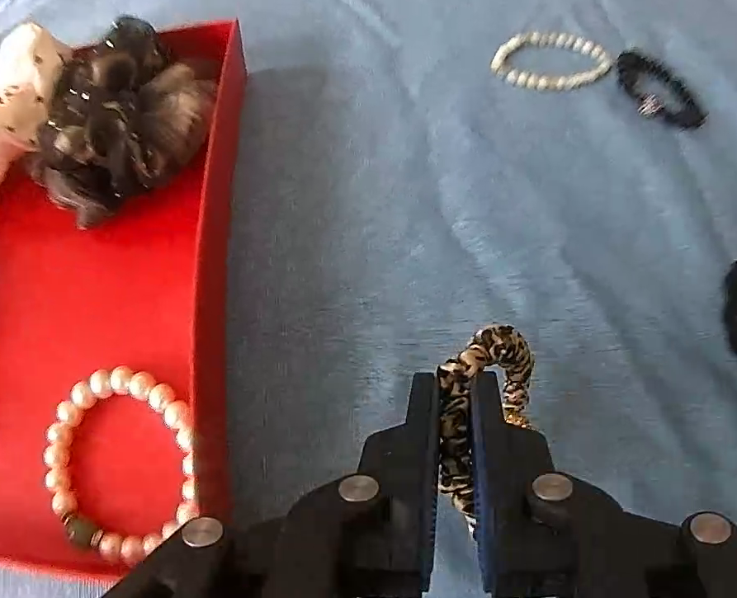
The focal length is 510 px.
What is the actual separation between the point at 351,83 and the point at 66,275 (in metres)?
0.16

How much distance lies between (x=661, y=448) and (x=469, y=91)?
0.615 feet

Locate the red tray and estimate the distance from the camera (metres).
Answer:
(217, 232), 0.182 metres

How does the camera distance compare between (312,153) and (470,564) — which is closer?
(470,564)

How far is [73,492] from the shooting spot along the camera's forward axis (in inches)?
5.93

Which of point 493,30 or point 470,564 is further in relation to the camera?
point 493,30

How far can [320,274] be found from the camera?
194mm

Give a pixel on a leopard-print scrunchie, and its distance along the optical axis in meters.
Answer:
[502, 355], 0.122 meters

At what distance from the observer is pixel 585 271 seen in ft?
0.63

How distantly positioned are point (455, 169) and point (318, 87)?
8.3cm

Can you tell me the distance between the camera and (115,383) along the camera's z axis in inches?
6.42

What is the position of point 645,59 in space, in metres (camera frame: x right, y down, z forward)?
(0.159, -0.140, 0.239)

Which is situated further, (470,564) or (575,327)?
(575,327)

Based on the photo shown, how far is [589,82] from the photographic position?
9.42 inches

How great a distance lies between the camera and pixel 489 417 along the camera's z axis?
95 mm

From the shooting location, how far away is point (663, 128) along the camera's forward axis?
22.6 cm

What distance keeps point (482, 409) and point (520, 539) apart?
3.4 centimetres

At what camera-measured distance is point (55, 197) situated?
17.7cm

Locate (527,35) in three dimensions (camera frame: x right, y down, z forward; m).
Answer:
(0.088, -0.152, 0.253)

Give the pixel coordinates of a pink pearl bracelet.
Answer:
(118, 463)
